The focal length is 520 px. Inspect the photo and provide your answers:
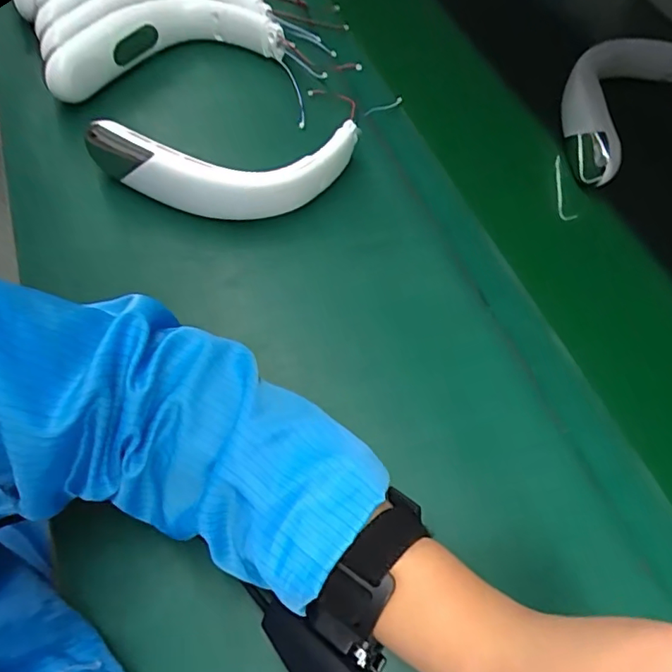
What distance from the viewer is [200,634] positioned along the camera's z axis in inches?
12.65

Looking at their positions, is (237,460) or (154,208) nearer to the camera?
(237,460)

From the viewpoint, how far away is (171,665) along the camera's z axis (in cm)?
31.3

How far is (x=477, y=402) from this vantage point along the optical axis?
0.40 metres

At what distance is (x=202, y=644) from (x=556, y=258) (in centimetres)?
86.9

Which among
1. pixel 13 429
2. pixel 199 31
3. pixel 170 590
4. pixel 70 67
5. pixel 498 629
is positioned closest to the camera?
pixel 498 629

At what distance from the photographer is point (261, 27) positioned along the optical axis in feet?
1.77

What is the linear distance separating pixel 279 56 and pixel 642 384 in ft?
3.21

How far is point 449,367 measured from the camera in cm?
40.7

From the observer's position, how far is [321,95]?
21.79 inches

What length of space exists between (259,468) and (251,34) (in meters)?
0.49

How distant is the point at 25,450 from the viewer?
236 mm

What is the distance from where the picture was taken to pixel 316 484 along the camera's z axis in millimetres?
255

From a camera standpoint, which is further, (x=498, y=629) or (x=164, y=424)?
(x=164, y=424)

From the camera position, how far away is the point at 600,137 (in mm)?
467

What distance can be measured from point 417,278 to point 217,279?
17.3cm

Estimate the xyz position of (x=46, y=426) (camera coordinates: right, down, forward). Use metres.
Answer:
(-0.130, 0.041, 0.236)

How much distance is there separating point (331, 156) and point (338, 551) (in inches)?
13.19

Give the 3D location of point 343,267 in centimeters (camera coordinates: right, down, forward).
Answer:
(0.6, -5.8, 44.4)

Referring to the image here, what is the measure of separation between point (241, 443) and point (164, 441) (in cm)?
4.8

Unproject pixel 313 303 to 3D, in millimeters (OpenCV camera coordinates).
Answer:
(-18, -27, 429)

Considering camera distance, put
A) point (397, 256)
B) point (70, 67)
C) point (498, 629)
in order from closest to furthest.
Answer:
1. point (498, 629)
2. point (397, 256)
3. point (70, 67)

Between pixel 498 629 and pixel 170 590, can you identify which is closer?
pixel 498 629
